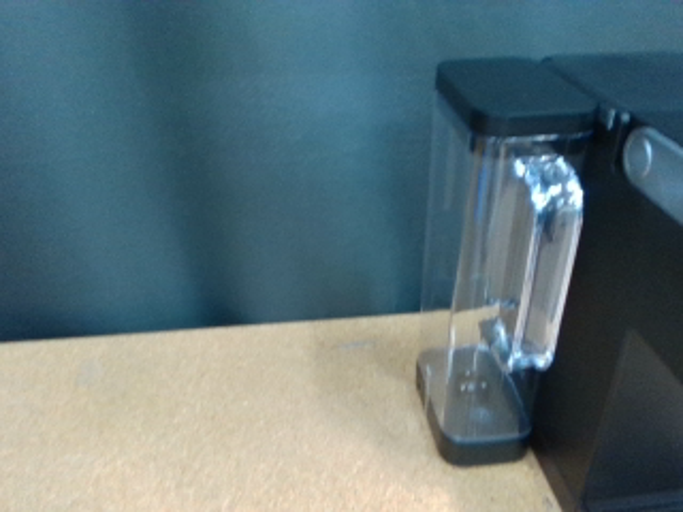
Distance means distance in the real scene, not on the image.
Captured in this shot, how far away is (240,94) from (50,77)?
16.0cm

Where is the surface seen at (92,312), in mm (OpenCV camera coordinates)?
(-271, 60, 688)

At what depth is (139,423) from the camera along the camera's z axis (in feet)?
1.894

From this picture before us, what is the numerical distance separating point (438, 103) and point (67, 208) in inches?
14.80

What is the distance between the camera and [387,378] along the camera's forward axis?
62.7 centimetres

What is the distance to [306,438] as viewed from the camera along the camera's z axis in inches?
22.21

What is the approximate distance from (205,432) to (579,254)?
0.344 meters

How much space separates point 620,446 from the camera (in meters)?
0.449

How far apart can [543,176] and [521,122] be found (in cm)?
3.3

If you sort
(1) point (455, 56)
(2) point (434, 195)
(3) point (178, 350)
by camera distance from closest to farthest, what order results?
(2) point (434, 195) < (1) point (455, 56) < (3) point (178, 350)

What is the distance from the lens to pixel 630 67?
1.500 ft

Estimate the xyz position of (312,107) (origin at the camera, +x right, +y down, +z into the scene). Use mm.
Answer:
(-35, -133, 588)

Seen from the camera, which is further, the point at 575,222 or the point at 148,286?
the point at 148,286

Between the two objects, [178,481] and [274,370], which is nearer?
[178,481]

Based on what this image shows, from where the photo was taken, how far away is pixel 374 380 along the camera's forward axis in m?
0.626

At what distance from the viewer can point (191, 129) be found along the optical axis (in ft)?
1.936

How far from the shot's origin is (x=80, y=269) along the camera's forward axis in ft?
2.169

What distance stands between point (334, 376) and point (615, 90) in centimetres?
35.9

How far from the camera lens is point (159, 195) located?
624 millimetres

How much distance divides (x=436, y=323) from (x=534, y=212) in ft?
0.567

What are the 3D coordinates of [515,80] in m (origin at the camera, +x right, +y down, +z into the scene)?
(0.107, -0.115, 0.431)

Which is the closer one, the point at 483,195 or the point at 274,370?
the point at 483,195

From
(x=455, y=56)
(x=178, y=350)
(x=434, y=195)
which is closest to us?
(x=434, y=195)
